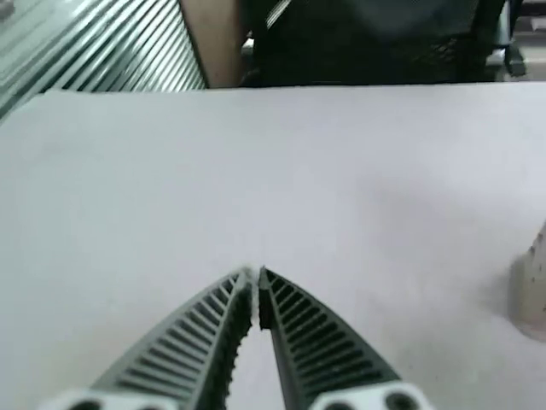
Operator: Between the point at (234,179) and the point at (197,330), which is at greater depth?
Robot: the point at (234,179)
Operator: Tell me: the point at (43,330) or the point at (14,166), which is nearer the camera?
Robot: the point at (43,330)
Operator: I'd like the distance from the camera to the point at (17,119). Round it.
Robot: roughly 0.49 meters
Operator: Which is farther from the spot the photo was taken from, the point at (295,190) or the point at (348,356)?
Robot: the point at (295,190)
Operator: If you stretched a string from the point at (43,330) straight to the point at (197,330), how long would it be? Round it.
Robot: roughly 0.27 meters
